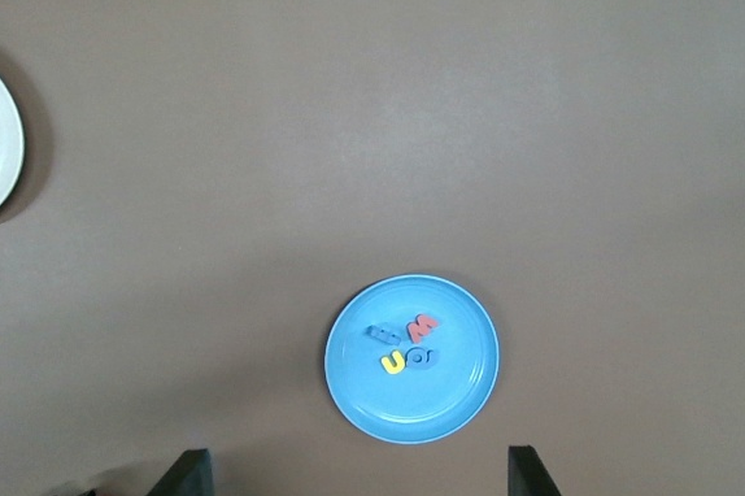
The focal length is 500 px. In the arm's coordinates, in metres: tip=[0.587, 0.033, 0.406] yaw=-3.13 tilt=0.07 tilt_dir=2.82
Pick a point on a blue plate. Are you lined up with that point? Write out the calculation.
Blue plate: at (413, 344)
Spot straight below the gripper: (357, 275)
Gap right in the picture: about 0.062 m
Gap up in the picture: about -0.082 m
Picture right, in the arm's axes = (cos(yaw), sin(yaw)) = (cos(-3.13), sin(-3.13)) = (-1.000, -0.012)
Picture up, in the arm's axes = (-sin(yaw), cos(yaw)) = (0.012, -1.000)
Move = gap right * picture right + gap up * picture up = 0.062 * (-1.000, -0.012) + (-0.082) * (0.012, -1.000) = (-0.063, 0.081) m
New position = tip + move = (0.587, 0.033) + (-0.063, 0.081) = (0.524, 0.114) m
Distance to move = sqrt((-0.063)^2 + 0.081^2) = 0.103 m
Lined up (within 0.02 m)? 0.103 >= 0.02, so no
